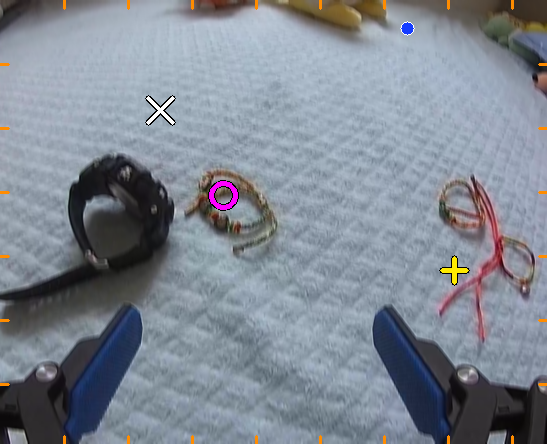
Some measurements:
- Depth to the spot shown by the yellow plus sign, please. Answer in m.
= 0.203
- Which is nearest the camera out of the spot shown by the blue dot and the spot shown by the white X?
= spot shown by the white X
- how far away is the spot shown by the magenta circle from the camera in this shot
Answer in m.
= 0.218
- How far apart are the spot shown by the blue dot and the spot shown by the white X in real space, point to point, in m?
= 0.579
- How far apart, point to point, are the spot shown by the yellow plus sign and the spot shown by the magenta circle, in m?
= 0.179
